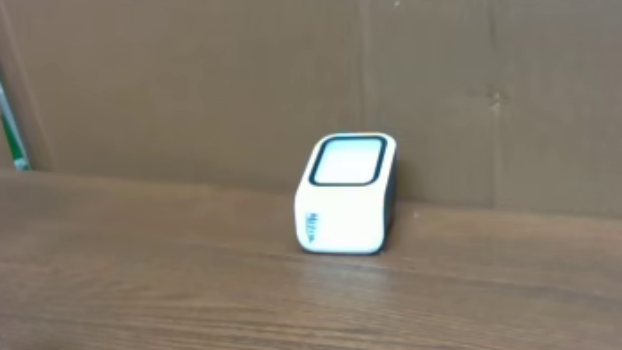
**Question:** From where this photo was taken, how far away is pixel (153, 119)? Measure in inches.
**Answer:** 33.8 in.

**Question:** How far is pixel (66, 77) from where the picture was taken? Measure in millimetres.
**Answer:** Approximately 926 mm.

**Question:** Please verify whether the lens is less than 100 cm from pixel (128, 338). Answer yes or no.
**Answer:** Yes.

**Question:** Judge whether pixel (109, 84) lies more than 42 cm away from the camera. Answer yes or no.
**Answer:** Yes.

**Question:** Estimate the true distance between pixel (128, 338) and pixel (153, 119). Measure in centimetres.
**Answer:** Estimated: 44.9 cm.

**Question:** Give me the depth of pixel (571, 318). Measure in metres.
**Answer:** Pixel (571, 318) sits about 0.418 m away.

